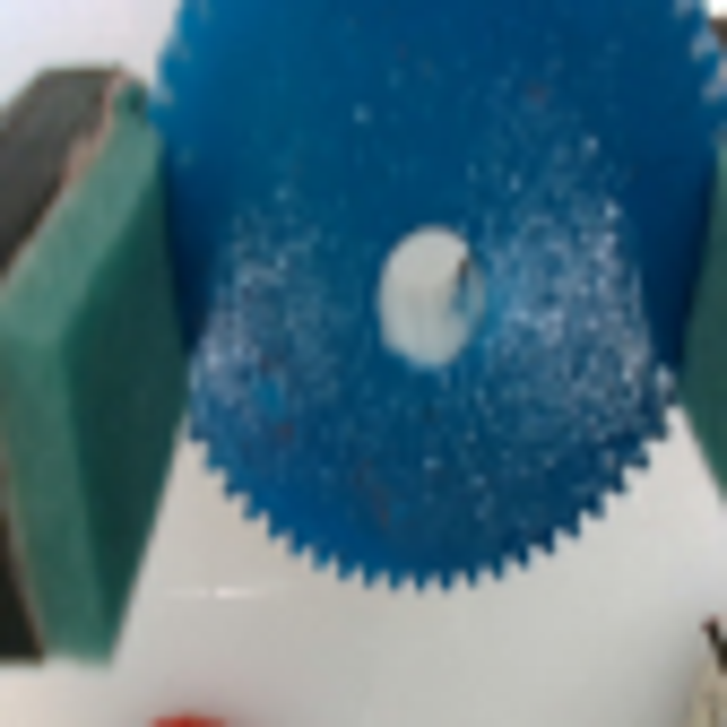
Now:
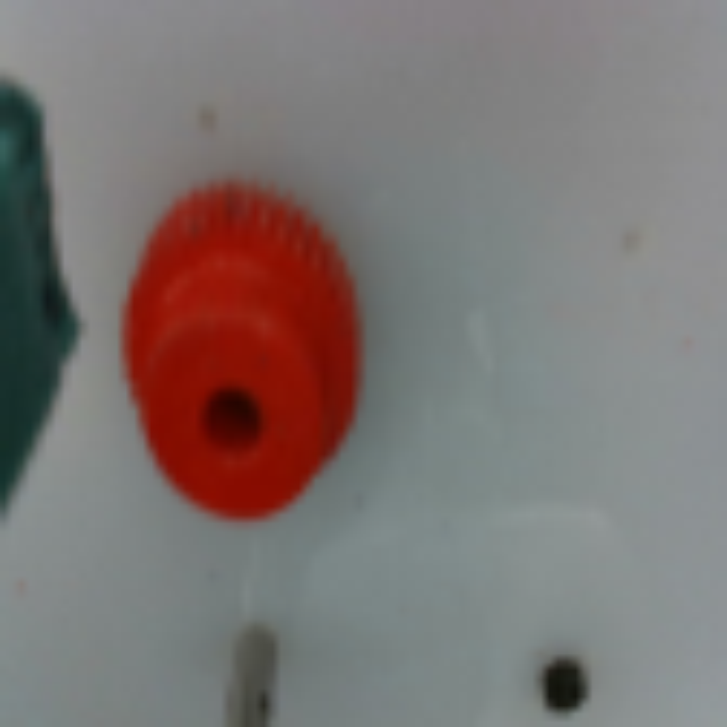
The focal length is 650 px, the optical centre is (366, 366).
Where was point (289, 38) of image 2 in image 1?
out of view
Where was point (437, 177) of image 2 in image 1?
out of view
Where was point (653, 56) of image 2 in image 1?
out of view
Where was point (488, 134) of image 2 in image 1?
out of view
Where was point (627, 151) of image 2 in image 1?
out of view
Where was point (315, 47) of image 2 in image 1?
out of view
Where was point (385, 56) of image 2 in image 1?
out of view
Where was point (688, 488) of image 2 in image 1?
out of view
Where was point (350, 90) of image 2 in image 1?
out of view
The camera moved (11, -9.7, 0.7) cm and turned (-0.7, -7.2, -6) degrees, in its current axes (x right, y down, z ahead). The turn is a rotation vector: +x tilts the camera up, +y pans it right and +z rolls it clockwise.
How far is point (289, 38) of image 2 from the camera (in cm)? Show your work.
Same point in image 1: out of view, so can't triangulate
Depth: about 23.2 cm
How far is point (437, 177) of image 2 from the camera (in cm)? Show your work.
Same point in image 1: out of view, so can't triangulate
Depth: about 24.7 cm
